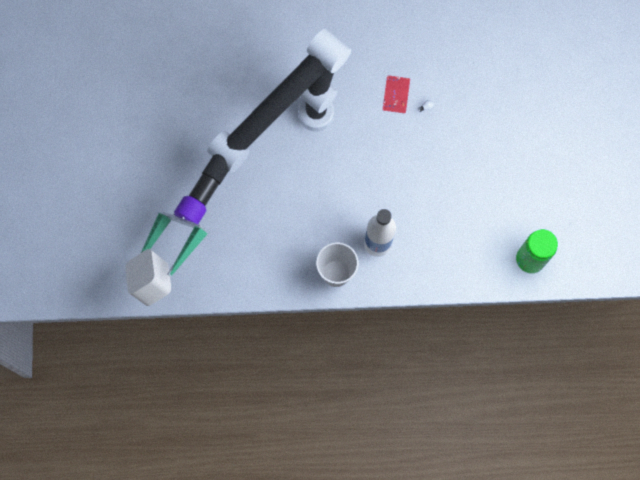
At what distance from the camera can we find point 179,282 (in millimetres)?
2603

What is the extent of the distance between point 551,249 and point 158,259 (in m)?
0.816

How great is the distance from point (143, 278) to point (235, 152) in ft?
1.082

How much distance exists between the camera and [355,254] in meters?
2.517

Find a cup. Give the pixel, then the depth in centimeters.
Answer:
(337, 264), 261.2 centimeters

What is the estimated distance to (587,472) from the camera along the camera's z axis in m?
3.313

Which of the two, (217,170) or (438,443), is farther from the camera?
(438,443)

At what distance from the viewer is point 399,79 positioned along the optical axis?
2721 mm

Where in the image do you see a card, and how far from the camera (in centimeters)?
(396, 94), 271.2 centimeters

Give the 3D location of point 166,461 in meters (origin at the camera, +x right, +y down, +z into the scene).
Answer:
(-0.425, 0.613, 3.310)

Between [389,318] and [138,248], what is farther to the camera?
[389,318]

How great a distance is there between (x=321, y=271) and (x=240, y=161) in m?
0.292

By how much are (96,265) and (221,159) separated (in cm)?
36.8

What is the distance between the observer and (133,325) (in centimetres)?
340.1

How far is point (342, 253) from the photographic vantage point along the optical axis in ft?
8.426

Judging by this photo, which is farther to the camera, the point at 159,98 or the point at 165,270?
the point at 159,98

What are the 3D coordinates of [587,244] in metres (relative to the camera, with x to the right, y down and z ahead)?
(0.588, 0.010, 2.632)

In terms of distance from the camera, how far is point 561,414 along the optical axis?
335.1cm

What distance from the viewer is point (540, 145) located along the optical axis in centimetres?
268.6
